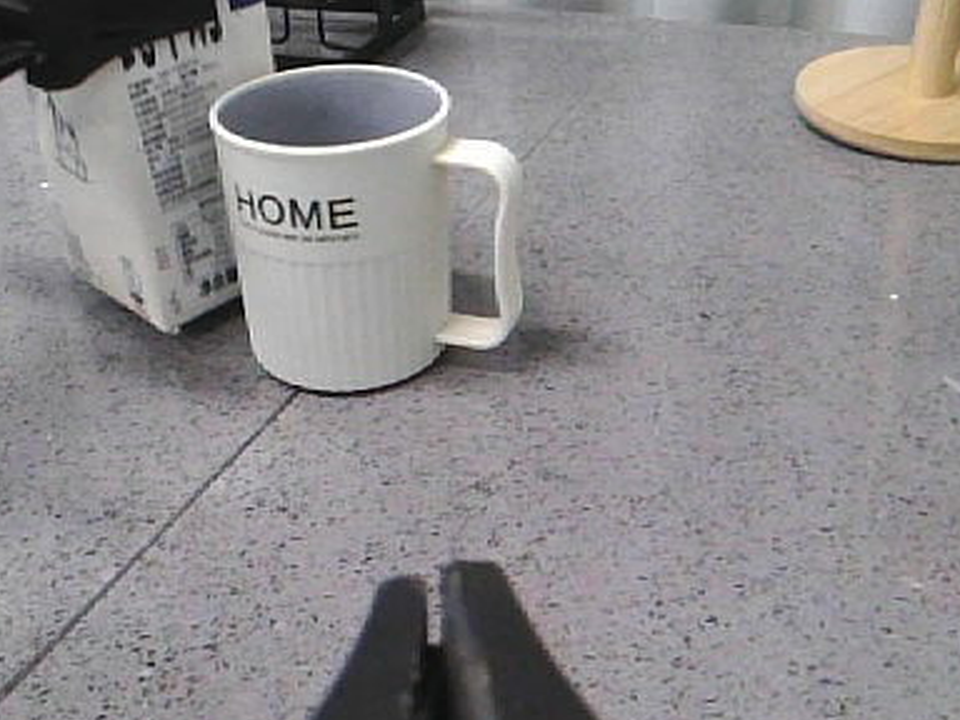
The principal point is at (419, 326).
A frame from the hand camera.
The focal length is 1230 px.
Could you estimate the x, y, z coordinates of the cup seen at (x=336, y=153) relative to the camera? I'd like them in centimetres, and the axes are x right, y down, z forward.
=> -2.7, -5.5, 39.1
Relative to the camera, what is the 3D location of the mug handle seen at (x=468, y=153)? Give three values in centimetres along the axes x right, y down, z forward.
=> 1.6, -5.8, 41.3
